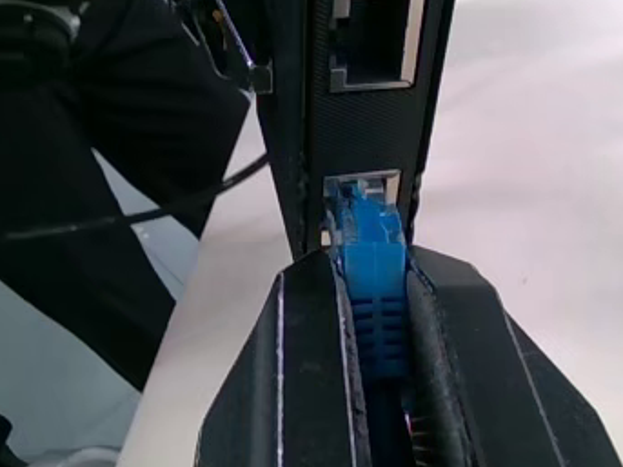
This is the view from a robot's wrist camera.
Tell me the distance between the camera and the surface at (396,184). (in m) About 0.103 m.
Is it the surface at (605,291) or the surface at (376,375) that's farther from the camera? The surface at (605,291).
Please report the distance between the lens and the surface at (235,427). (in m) About 0.067 m.
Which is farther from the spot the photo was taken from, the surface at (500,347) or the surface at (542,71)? The surface at (542,71).
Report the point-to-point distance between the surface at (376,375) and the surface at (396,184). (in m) About 0.031 m.
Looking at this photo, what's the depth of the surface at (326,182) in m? About 0.101 m.
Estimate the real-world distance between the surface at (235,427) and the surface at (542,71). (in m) About 0.344 m.
